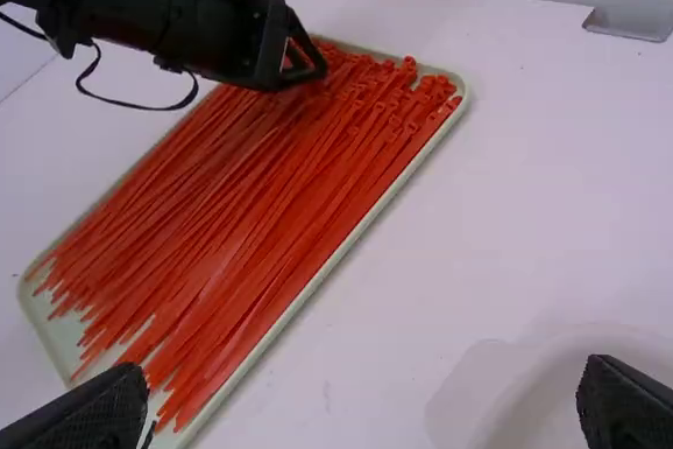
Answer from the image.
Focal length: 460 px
> in gripper frame, up/down to the small grey bracket at x=643, y=25?
Just 5.3 centimeters up.
> In this picture, the small grey bracket at x=643, y=25 is left of the gripper or right?
Right, I think.
> What forward advance puts the fingertips level with the small grey bracket at x=643, y=25?
Looks like 32.6 centimeters.
